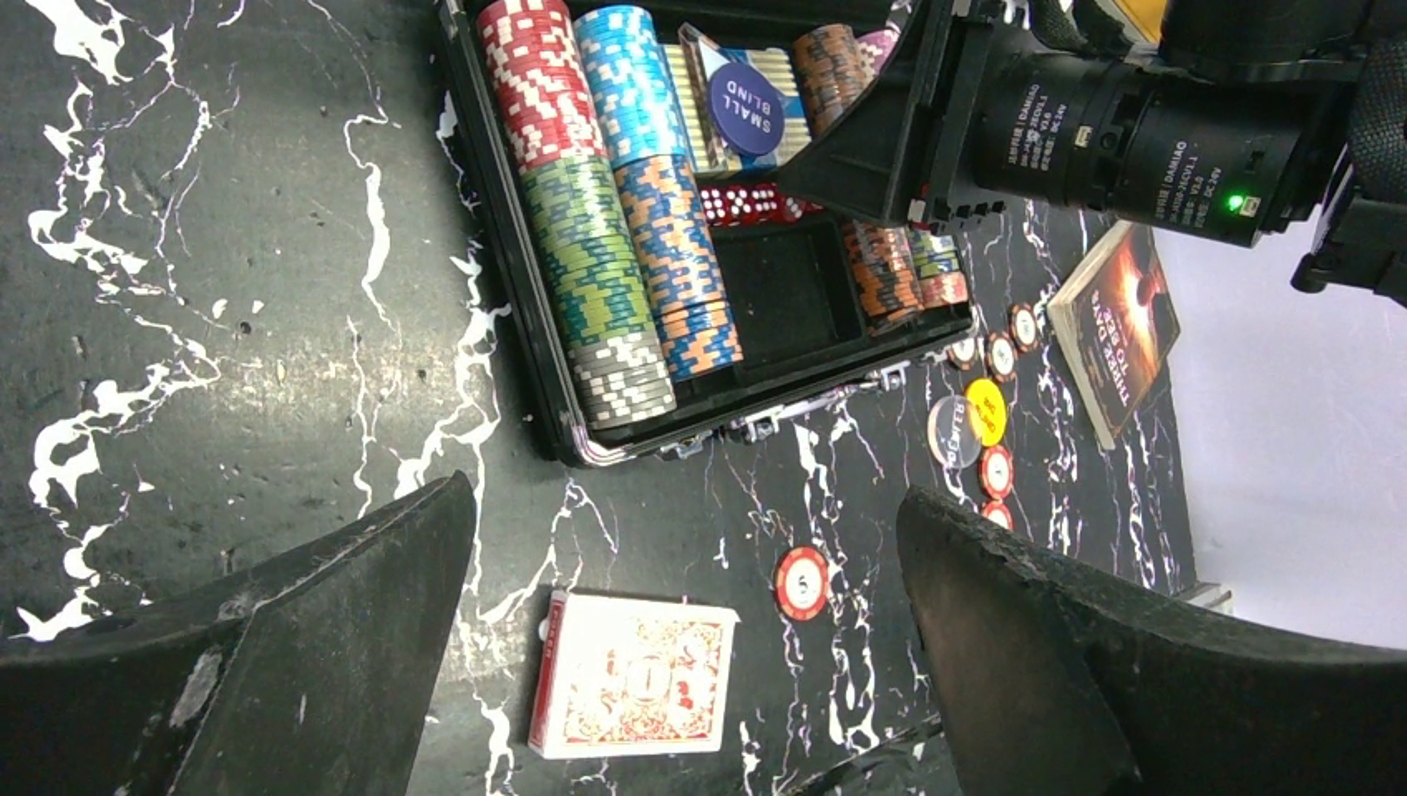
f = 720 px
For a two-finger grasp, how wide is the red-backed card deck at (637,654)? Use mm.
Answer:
~64mm.
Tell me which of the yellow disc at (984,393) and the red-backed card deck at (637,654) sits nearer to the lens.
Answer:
The red-backed card deck.
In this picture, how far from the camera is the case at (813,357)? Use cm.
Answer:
~38.4cm.
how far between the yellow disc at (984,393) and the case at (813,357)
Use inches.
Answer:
~8.0in.
